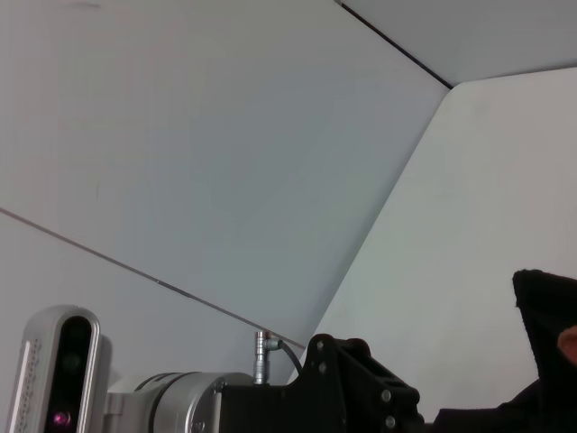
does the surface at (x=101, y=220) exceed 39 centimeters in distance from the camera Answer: Yes.
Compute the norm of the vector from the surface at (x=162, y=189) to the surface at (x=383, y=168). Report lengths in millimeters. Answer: 311 millimeters.
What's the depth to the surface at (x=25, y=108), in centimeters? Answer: 60.7 centimeters.
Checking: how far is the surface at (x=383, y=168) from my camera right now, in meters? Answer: 0.781 meters.
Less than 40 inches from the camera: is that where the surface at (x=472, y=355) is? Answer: Yes.
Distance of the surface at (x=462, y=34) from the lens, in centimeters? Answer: 64.5 centimeters.
